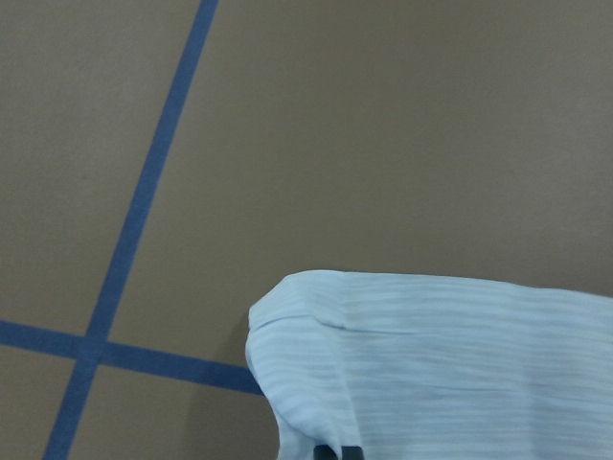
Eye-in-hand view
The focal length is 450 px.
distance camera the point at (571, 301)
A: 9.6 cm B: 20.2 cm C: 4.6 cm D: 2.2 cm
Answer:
B
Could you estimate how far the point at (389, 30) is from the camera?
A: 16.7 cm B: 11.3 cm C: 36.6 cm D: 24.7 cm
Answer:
D
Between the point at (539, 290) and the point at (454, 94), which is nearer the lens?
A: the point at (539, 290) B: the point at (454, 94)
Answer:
A
